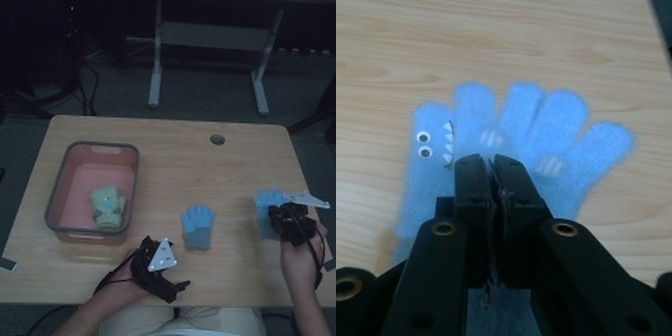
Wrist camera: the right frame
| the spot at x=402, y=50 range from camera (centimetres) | 28.7 |
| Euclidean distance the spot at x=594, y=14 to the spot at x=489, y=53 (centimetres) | 14.9 |
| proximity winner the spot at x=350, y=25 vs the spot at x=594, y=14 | spot at x=350, y=25 |
